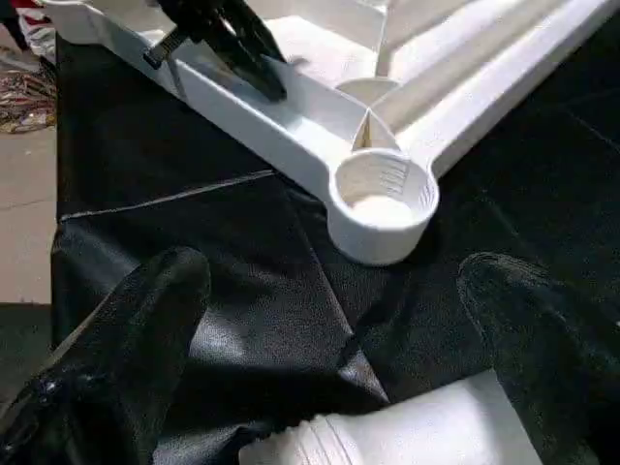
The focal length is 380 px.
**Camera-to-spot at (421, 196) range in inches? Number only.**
9

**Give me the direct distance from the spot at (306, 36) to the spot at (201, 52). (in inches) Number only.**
4

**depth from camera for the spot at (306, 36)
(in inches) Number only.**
15

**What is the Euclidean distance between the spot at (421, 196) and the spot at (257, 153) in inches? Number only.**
5

